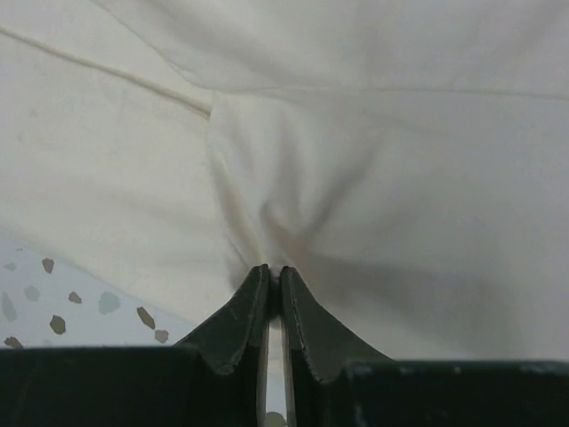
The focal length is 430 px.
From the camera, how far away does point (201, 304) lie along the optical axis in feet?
0.65

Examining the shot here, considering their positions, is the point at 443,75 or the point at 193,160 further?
the point at 193,160

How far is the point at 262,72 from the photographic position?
0.498 ft

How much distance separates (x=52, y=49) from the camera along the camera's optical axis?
190mm

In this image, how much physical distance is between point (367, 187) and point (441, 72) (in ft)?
0.14

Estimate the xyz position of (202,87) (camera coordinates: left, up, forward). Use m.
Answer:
(0.032, 0.048, 0.165)

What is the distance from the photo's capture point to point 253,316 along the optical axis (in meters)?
0.10

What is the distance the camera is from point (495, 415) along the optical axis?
3.1 cm

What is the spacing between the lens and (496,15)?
0.405 feet

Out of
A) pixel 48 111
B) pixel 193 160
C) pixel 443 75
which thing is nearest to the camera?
pixel 443 75

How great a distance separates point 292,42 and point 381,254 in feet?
0.26

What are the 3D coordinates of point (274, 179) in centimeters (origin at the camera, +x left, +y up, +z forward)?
(0.4, 1.2, 15.7)

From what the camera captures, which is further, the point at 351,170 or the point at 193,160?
the point at 193,160

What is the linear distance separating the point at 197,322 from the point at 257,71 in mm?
119

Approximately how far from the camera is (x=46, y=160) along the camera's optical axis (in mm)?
211

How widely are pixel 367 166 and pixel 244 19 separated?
0.07 metres

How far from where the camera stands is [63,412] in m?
0.03

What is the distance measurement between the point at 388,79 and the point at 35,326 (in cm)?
26.0

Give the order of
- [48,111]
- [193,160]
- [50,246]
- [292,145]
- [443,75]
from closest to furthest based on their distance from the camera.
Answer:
1. [443,75]
2. [292,145]
3. [193,160]
4. [48,111]
5. [50,246]

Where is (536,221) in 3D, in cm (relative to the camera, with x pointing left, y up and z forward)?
(-8.0, -0.2, 13.6)

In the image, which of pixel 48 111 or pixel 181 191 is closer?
pixel 181 191

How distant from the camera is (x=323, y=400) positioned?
0.05 m

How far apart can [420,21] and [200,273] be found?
13.0cm
